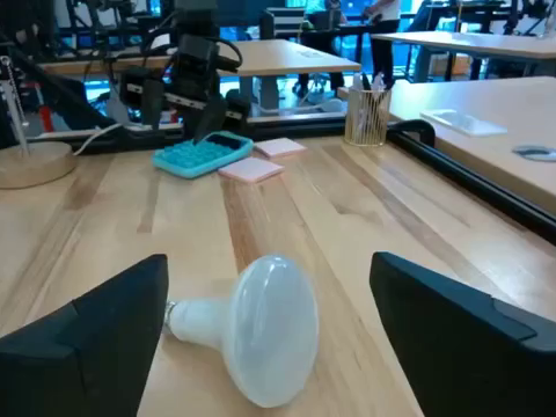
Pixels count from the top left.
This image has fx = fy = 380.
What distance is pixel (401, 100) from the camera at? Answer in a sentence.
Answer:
The image puts pixel (401, 100) at a depth of 110.4 centimetres.
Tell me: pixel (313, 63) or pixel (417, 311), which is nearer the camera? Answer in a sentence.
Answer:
When pixel (313, 63) and pixel (417, 311) are compared by distance to the camera, the closer is pixel (417, 311).
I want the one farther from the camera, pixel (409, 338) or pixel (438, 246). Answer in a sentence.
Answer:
In this photo, of pixel (409, 338) and pixel (438, 246), the more distant one is pixel (438, 246).
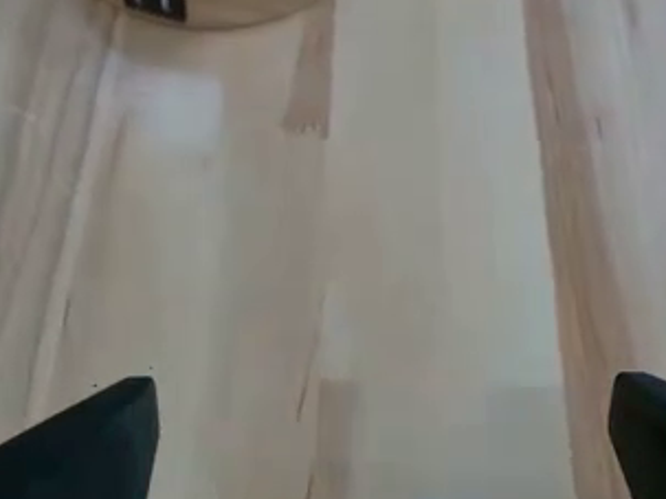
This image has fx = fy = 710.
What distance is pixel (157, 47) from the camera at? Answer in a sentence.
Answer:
The image puts pixel (157, 47) at a depth of 33.3 centimetres.
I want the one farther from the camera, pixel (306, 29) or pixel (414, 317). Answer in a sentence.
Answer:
In this photo, of pixel (306, 29) and pixel (414, 317), the more distant one is pixel (306, 29).
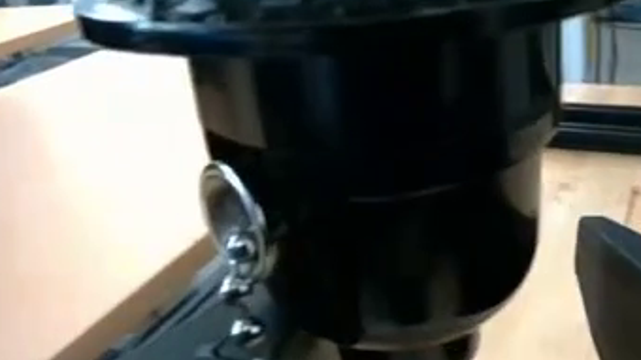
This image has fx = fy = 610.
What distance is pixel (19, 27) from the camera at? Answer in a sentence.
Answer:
The image puts pixel (19, 27) at a depth of 154.7 centimetres.
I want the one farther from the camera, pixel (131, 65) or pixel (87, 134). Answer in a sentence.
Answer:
In this photo, of pixel (131, 65) and pixel (87, 134), the more distant one is pixel (131, 65).
